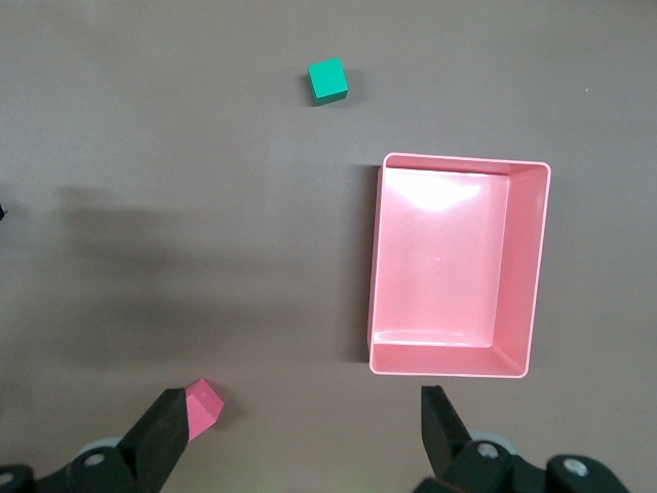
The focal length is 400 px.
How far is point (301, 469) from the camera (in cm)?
70.8
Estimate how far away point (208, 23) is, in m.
0.612
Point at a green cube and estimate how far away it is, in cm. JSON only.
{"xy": [327, 81], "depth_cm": 58.1}
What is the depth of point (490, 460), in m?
0.100
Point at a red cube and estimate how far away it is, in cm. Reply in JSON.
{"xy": [202, 403], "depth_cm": 61.6}
